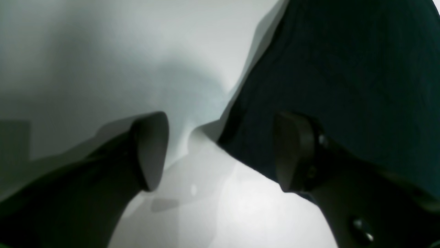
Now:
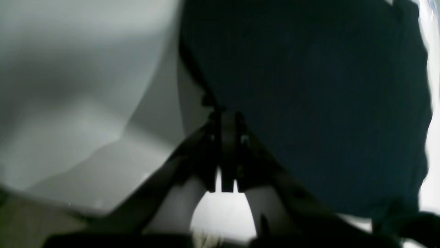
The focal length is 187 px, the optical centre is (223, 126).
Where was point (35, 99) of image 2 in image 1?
[17, 110]
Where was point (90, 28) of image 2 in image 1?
[123, 13]
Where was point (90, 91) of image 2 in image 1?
[104, 107]
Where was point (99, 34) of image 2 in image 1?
[134, 25]
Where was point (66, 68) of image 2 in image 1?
[74, 68]
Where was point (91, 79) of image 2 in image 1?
[109, 89]
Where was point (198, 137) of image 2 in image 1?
on the gripper
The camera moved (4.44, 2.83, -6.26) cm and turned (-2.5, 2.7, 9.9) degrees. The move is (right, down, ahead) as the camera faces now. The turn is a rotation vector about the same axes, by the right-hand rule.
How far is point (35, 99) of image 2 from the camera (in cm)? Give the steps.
In image 1: (17, 110)
Lens distortion: too large to triangulate
Depth ≈ 15.1 cm
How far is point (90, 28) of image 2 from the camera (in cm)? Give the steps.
In image 1: (123, 13)
Lens distortion: small
With the camera's turn undone = (123, 13) rotated by (2.5, -2.7, -9.9) degrees = (89, 19)
Parallax in y = 19 - 28 = -9 px, too small to triangulate
Depth ≈ 16.7 cm
